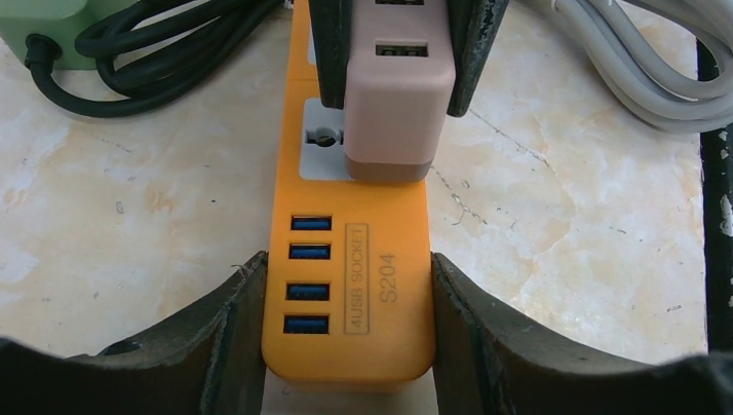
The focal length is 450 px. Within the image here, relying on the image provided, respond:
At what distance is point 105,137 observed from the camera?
18.3 centimetres

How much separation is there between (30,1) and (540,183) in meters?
0.23

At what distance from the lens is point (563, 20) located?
0.743ft

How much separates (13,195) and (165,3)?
9.9 cm

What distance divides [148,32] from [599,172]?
19.5cm

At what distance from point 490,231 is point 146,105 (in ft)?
0.49

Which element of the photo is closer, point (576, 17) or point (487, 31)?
point (487, 31)

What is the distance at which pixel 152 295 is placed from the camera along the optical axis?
0.508 ft

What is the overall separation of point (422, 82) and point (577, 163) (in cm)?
11.5

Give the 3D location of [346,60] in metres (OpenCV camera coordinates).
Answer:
(-0.005, -0.035, 0.105)

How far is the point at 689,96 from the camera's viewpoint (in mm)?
178

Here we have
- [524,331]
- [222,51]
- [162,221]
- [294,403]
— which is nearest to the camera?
[524,331]

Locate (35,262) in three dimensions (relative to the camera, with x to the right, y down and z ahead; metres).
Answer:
(-0.122, 0.020, 0.158)

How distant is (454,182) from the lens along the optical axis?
18.1 centimetres

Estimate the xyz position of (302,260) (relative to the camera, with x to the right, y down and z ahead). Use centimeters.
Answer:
(-1.9, 1.6, 13.0)

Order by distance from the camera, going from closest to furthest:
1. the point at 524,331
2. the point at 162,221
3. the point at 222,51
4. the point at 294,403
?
the point at 524,331
the point at 294,403
the point at 162,221
the point at 222,51

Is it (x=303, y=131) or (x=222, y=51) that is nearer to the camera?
(x=303, y=131)

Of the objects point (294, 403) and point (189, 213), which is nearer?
point (294, 403)

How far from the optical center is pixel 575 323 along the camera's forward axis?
158 millimetres

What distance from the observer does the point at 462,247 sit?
169mm

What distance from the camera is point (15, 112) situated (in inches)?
7.36

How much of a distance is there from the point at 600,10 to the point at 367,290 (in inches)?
6.88

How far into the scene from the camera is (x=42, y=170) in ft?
0.57
